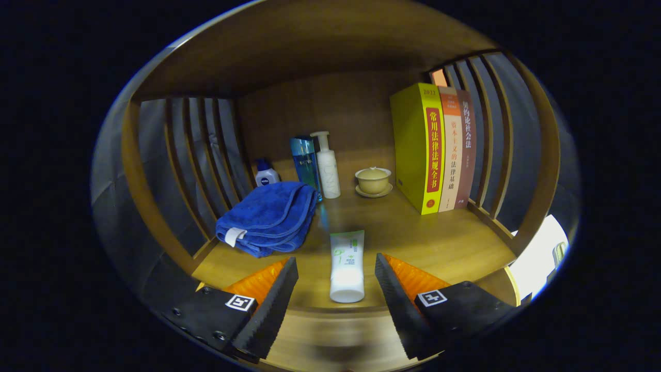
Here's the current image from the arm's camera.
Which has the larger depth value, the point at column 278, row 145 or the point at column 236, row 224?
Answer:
The point at column 278, row 145.
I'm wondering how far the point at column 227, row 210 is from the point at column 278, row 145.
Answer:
23.1 centimeters.
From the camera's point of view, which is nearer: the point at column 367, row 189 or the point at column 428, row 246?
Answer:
The point at column 428, row 246.
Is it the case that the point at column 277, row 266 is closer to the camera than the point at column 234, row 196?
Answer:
Yes.
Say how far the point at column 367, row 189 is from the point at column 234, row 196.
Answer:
32.4 centimeters.
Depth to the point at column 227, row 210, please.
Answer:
33.2 centimeters.
